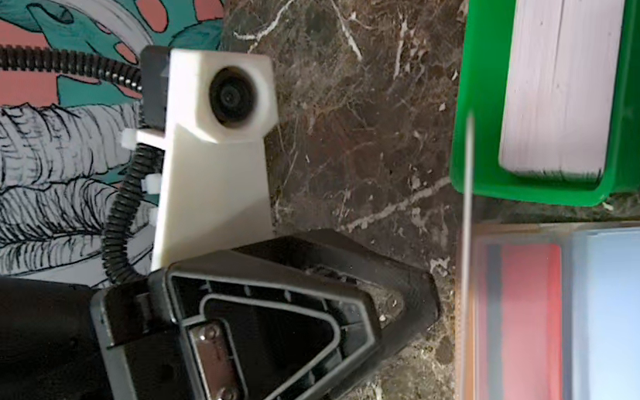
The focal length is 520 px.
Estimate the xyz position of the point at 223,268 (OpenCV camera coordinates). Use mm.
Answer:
(-29, 21, 184)

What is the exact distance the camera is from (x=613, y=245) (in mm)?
204

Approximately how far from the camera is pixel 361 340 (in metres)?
0.16

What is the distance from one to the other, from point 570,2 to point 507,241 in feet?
0.37

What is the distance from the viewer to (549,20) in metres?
0.20

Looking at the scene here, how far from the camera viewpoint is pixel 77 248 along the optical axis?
2.396 ft

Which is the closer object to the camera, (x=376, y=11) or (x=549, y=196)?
(x=549, y=196)

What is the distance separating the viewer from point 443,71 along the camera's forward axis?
13.30 inches

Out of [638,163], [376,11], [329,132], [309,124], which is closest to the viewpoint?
[638,163]

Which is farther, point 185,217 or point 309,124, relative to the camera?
point 309,124

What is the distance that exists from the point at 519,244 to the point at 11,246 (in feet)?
2.06

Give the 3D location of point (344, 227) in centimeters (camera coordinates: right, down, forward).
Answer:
(2.3, 2.2, 43.1)

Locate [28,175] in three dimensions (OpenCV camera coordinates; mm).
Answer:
(-319, -24, 703)

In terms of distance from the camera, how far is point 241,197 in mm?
217

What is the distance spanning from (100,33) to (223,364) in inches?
25.42

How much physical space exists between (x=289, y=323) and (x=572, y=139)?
12.5 cm

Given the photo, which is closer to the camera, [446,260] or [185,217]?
[185,217]

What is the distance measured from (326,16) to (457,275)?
11.14 inches

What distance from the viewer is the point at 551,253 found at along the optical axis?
0.23m

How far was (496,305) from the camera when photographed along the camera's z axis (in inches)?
10.26

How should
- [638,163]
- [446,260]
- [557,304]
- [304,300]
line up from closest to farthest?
[304,300]
[638,163]
[557,304]
[446,260]

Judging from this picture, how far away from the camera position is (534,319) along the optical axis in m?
0.24

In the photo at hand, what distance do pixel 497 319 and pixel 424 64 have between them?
0.18 meters
